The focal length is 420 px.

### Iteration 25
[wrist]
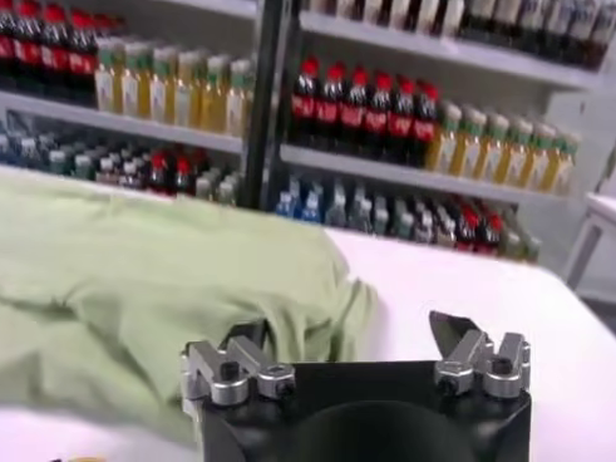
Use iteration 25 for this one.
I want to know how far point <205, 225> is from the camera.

About 48.0 centimetres

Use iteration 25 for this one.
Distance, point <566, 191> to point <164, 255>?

About 123.2 centimetres


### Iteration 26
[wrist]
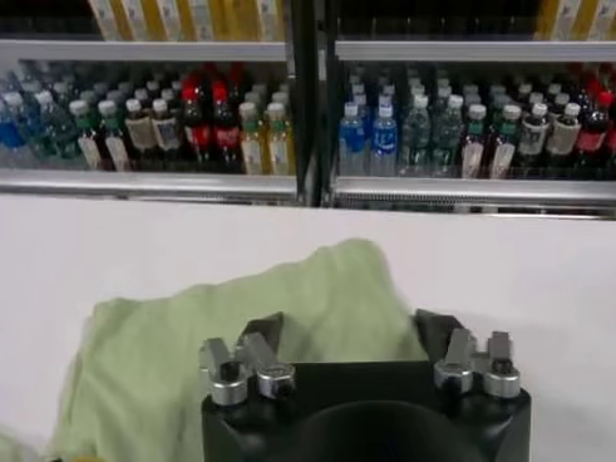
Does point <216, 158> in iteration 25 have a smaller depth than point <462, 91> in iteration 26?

No

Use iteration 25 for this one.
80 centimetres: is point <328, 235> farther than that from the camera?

No

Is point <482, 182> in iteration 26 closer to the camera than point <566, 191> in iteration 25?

Yes

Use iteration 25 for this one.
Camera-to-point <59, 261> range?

About 37.9 centimetres

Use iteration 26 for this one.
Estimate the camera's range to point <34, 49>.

About 99.1 centimetres

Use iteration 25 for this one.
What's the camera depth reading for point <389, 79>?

About 117.2 centimetres

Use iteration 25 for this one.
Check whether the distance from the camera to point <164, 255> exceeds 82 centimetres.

No

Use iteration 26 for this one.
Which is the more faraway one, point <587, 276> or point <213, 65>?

Point <213, 65>

